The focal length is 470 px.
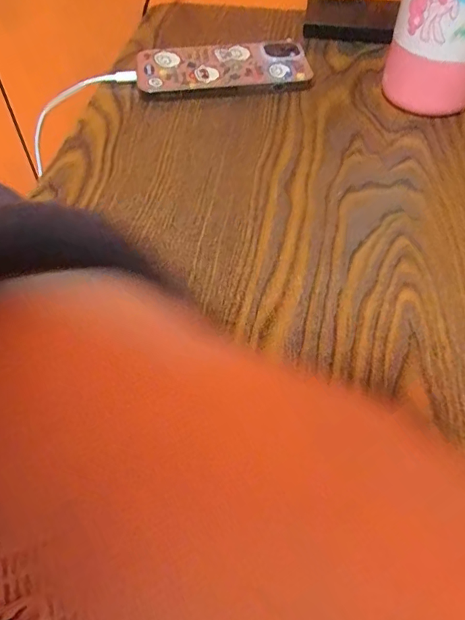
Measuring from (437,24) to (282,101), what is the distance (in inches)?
4.62

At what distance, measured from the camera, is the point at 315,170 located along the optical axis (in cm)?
32.7

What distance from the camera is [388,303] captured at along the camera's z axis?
256 millimetres

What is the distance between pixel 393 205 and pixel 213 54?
20.9cm

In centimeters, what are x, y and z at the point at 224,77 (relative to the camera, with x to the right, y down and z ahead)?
(-0.7, -18.6, 37.6)

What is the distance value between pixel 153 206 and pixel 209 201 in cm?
3.6

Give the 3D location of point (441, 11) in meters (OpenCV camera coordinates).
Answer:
(0.135, -0.193, 0.302)

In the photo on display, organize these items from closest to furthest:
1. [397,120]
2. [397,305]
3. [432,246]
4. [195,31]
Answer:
[397,305] → [432,246] → [397,120] → [195,31]

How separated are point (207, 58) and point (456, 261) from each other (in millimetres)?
261

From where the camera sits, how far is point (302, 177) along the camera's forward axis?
0.321m

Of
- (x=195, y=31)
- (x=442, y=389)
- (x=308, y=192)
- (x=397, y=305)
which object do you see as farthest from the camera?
(x=195, y=31)

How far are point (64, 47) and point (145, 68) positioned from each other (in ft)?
0.592

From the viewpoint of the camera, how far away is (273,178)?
0.321m

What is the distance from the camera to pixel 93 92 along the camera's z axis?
368mm

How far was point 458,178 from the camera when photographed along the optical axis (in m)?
0.318

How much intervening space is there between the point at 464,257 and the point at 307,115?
16.8 centimetres

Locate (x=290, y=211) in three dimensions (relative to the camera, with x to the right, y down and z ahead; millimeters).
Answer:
(37, -63, 299)

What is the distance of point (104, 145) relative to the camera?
1.083 feet

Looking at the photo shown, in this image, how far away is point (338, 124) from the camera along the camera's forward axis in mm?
358

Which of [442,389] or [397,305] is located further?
[397,305]

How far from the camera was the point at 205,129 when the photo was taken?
0.351m

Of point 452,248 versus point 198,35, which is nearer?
point 452,248
